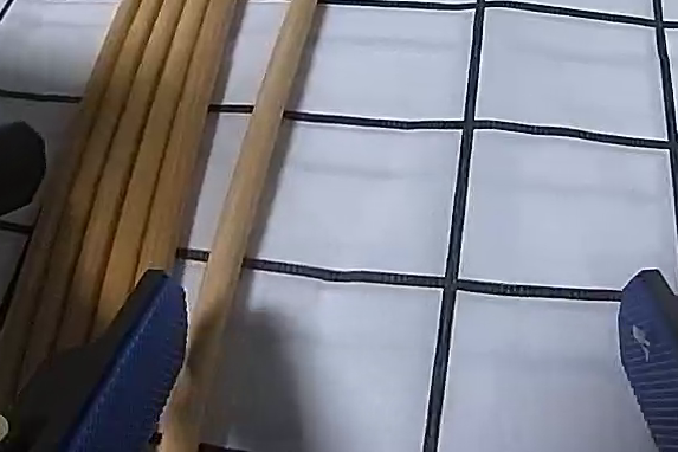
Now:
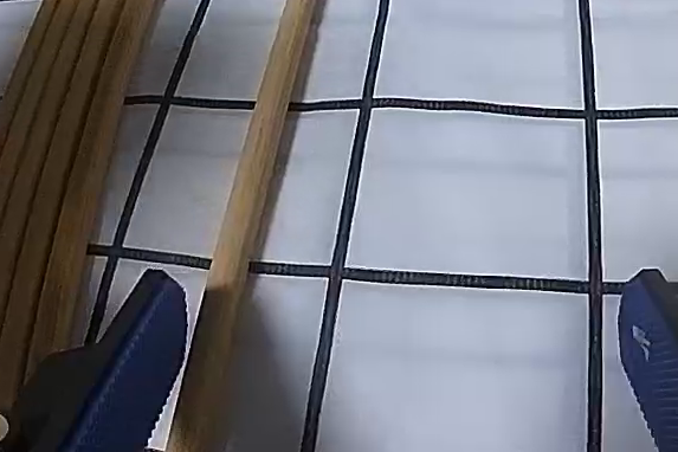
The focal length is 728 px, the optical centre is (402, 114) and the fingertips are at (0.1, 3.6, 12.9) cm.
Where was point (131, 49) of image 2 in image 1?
[214, 58]
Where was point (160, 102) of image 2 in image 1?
[249, 113]
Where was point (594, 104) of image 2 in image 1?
[676, 136]
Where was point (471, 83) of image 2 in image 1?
[559, 111]
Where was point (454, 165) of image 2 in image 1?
[547, 187]
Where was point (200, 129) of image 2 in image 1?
[292, 141]
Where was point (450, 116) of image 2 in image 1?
[539, 140]
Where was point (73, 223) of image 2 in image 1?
[164, 227]
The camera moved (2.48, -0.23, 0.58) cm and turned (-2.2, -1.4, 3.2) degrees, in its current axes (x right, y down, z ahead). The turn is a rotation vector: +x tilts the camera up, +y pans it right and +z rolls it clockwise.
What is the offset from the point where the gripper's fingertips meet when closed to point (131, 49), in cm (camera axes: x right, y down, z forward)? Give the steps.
Same point in image 1: (214, 58)
Lens distortion: too large to triangulate
Depth by eye ≈ 17.0 cm
Right of the camera ≈ -6.7 cm
Down from the camera ≈ -1.6 cm
Offset = (right, down, depth) - fingertips = (-6.7, -1.6, 17.0) - (0.1, 3.6, 12.9) = (-6.8, -5.2, 4.1) cm
If I closed now, would that point be between the fingertips? no
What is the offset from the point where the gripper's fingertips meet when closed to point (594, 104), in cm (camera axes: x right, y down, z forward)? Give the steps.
Same point in image 1: (676, 136)
Lens distortion: too large to triangulate
Depth by eye ≈ 14.8 cm
Right of the camera = (x - centre x) · depth / focal length = (594 - 402) · 14.8 / 728 = 3.9 cm
Down from the camera = (y - centre y) · depth / focal length = (104 - 114) · 14.8 / 728 = -0.2 cm
Offset = (right, down, depth) - fingertips = (3.9, -0.2, 14.8) - (0.1, 3.6, 12.9) = (3.8, -3.8, 1.9) cm
If I closed now, would that point be between the fingertips? no
